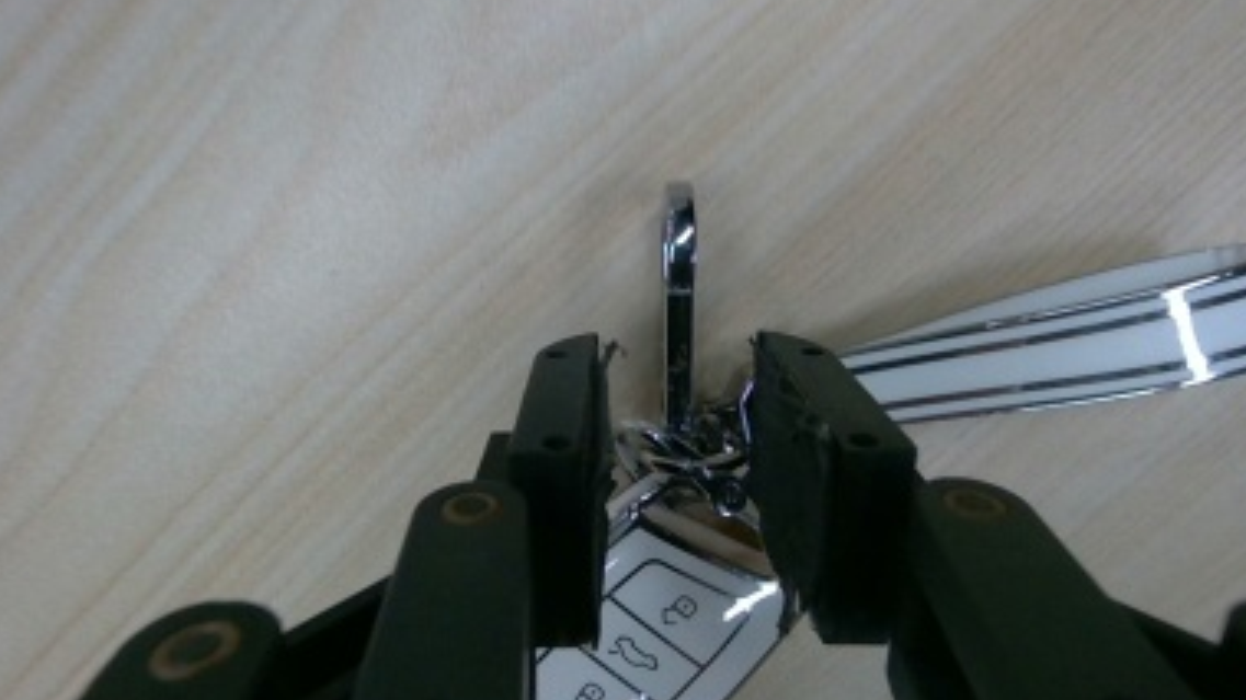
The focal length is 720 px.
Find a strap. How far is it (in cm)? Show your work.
Location: (1076, 333)
Edge pixels: (1060, 284), (1084, 403)
Span in the image = sqrt((1084 - 1060)^2 + (403 - 284)^2) = 121 px
Physical span: about 2.2 cm
Depth = focal length * physical span / span in the image = 720 * 2.2 / 121 = 13.1 cm
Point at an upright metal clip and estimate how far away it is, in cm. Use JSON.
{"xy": [678, 271], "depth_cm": 9.6}
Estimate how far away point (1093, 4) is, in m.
0.118
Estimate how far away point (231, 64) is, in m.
0.115
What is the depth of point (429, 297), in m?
0.123
